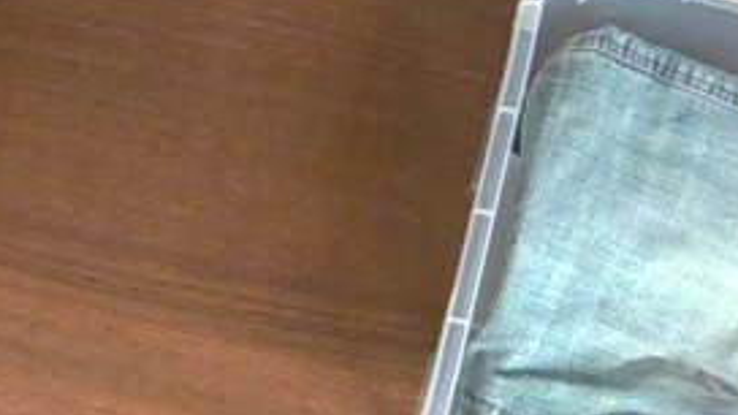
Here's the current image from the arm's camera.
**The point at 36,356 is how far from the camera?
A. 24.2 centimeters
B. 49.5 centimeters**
B. 49.5 centimeters

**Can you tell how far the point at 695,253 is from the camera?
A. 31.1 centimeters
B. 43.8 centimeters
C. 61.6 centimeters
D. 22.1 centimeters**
B. 43.8 centimeters

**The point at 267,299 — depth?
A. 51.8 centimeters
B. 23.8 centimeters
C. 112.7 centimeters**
A. 51.8 centimeters

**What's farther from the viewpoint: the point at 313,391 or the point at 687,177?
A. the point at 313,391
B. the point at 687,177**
A. the point at 313,391

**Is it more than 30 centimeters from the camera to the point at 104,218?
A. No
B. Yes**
B. Yes

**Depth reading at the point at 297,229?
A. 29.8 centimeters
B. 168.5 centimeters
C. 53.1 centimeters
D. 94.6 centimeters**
C. 53.1 centimeters

